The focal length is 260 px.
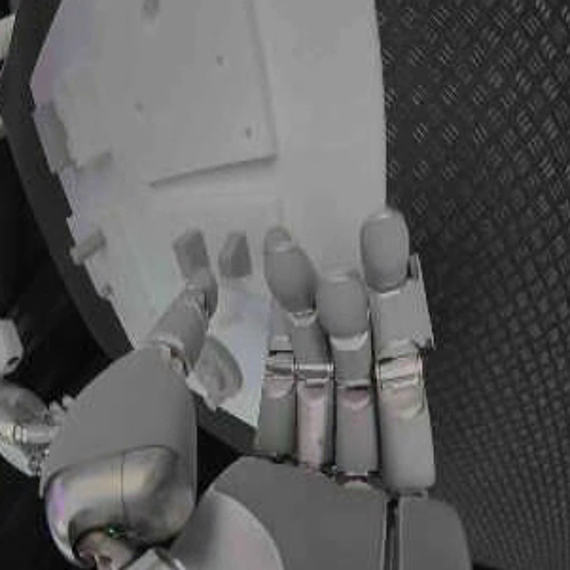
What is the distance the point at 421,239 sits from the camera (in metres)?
0.111

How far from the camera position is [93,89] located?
146 millimetres

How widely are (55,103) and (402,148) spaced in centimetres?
28.5

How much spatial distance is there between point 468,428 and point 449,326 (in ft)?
0.233

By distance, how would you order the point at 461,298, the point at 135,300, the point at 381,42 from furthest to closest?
1. the point at 135,300
2. the point at 461,298
3. the point at 381,42

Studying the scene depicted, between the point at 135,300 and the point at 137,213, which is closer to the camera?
the point at 137,213

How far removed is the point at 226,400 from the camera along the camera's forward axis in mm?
285

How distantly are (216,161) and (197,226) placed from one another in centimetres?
4.2

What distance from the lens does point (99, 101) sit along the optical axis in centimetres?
15.1

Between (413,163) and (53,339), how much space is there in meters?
1.462

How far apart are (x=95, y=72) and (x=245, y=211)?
0.157m

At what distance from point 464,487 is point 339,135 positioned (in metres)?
0.230

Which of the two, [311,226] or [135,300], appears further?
[135,300]

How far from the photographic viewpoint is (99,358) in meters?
1.113

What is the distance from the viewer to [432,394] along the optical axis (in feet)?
0.474

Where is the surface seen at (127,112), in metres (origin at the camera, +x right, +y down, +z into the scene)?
(-0.103, -0.098, 0.142)

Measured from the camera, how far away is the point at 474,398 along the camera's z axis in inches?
5.03

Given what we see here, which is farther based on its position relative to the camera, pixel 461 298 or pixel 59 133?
pixel 59 133

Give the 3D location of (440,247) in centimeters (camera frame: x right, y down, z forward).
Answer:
(7.1, -1.5, 10.7)

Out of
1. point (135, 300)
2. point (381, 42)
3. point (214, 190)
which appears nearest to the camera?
point (381, 42)

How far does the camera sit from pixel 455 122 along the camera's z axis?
0.083 meters

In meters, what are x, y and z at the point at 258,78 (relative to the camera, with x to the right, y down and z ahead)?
(-0.009, -0.071, 0.099)

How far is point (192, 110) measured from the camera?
11.8 cm
